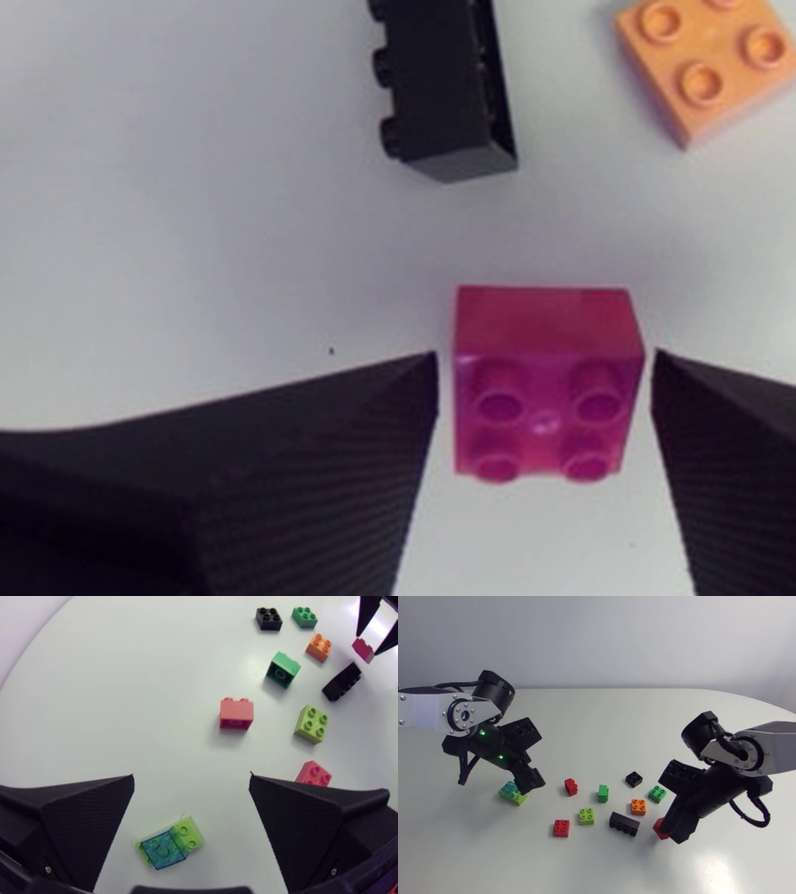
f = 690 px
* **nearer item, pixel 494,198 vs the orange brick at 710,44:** the orange brick at 710,44
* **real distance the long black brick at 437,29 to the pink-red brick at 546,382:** 7.5 centimetres
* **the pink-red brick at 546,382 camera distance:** 13.5 centimetres
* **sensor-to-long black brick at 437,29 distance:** 13.3 centimetres
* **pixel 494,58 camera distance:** 15.0 centimetres
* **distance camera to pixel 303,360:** 18.0 centimetres
